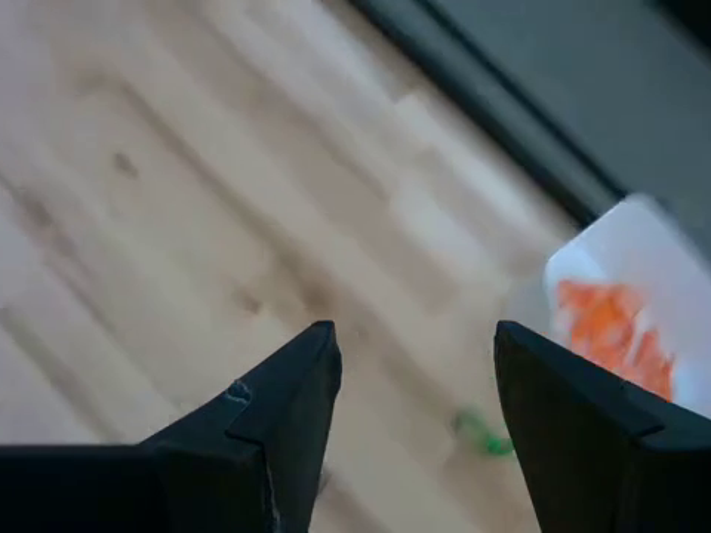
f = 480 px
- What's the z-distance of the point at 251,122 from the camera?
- 41.6 centimeters
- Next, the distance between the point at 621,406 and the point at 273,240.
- 33.3 centimeters
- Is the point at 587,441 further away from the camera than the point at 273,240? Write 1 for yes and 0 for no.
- 0
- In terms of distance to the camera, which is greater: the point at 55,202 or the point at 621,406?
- the point at 55,202
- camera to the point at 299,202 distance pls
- 39.8 centimeters
